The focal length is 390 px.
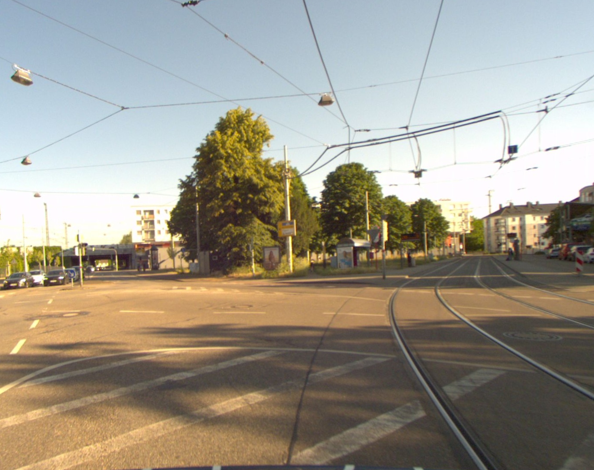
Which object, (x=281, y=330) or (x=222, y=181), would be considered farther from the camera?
(x=222, y=181)

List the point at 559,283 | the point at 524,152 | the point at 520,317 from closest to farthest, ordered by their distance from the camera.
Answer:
1. the point at 520,317
2. the point at 524,152
3. the point at 559,283

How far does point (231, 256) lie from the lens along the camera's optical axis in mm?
36752

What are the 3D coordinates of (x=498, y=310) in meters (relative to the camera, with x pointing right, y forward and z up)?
(5.19, 11.70, -2.07)

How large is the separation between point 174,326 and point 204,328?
3.24 ft

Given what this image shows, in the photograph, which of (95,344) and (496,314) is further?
(496,314)

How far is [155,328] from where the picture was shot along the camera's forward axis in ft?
29.7

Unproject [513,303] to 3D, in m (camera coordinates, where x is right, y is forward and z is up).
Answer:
(6.26, 13.20, -2.12)

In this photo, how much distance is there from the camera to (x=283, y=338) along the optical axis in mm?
7866

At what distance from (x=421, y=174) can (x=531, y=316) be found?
395 inches

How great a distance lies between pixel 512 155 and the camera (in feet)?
56.1

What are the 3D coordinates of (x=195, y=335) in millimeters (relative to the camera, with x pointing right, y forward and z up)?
(-2242, 8176, -2193)

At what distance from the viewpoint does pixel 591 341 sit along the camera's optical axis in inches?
308

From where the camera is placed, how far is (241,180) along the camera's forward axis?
40.5 meters

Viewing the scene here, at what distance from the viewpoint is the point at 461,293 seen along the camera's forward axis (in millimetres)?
16283

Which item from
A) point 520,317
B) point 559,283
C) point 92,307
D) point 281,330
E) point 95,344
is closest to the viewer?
point 95,344

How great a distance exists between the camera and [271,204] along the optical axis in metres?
35.8

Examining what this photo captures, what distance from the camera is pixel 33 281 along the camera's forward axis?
31.5 metres

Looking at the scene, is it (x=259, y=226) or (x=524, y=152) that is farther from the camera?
(x=259, y=226)

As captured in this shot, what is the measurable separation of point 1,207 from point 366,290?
980 inches

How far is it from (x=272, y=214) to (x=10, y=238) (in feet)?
144

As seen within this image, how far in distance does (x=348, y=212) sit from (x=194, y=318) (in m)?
44.9

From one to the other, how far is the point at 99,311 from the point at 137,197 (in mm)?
26392
